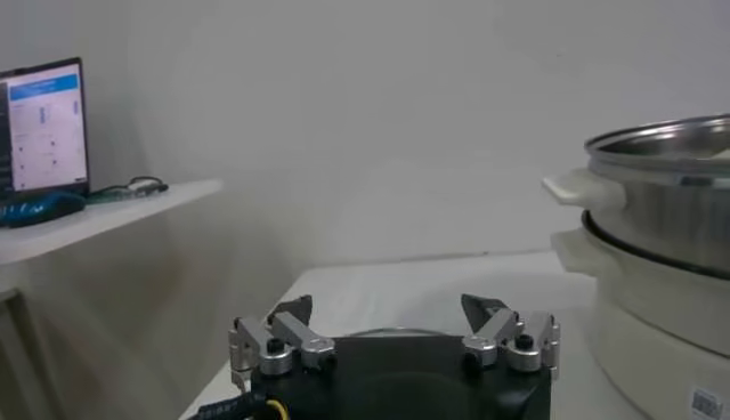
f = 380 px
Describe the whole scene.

A black gripper with two metallic fingers reaches over a white table against a plain, pale wall. A stacked cooking pot with a clear lid stands on the right. On the left, an open laptop, a mouse and some cables rest on a separate white surface.

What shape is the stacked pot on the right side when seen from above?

It is round.

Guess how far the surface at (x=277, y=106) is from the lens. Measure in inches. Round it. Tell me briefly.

Estimated at 27 in.

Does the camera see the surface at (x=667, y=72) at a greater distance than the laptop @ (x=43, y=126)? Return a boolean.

false

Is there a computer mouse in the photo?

Yes, a computer mouse is on the left side of the photo.

